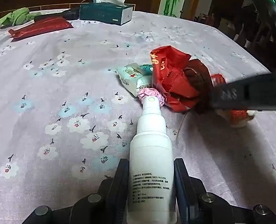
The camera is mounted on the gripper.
Let me know the depth of the green cloth near (x=15, y=17).
Options: 41.7 cm | 11.7 cm | 78.9 cm | 22.1 cm
41.7 cm
Let me know the depth of the floral cloth near (x=7, y=99).
Options: 42.5 cm | 92.0 cm | 19.6 cm
19.6 cm
Let me know the depth of the teal-and-white packet near (x=135, y=75).
Options: 23.1 cm | 7.7 cm | 40.1 cm | 13.3 cm
23.1 cm
Let me know the depth of the white spray bottle near (x=151, y=139).
Options: 4.9 cm | 7.5 cm | 11.4 cm | 17.3 cm
11.4 cm
